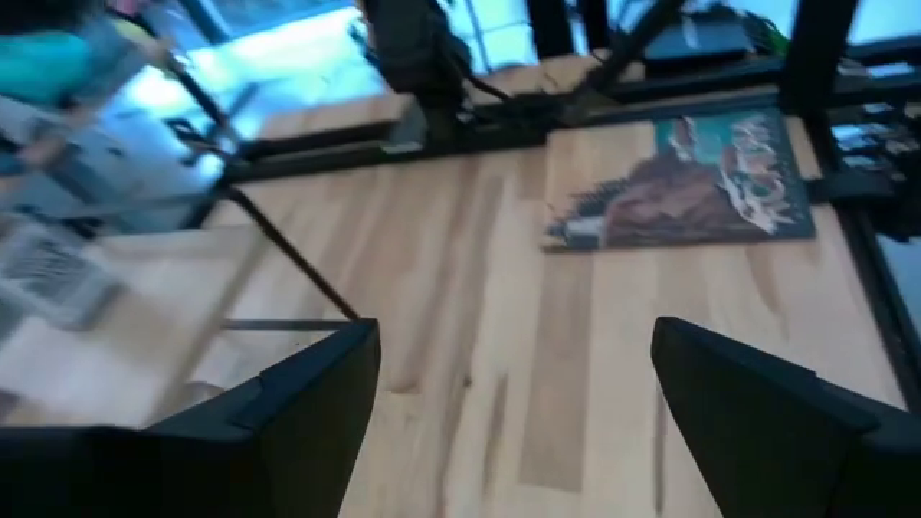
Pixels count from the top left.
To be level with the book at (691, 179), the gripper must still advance thirteen inches.
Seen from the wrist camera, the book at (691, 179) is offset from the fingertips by eight inches to the right.
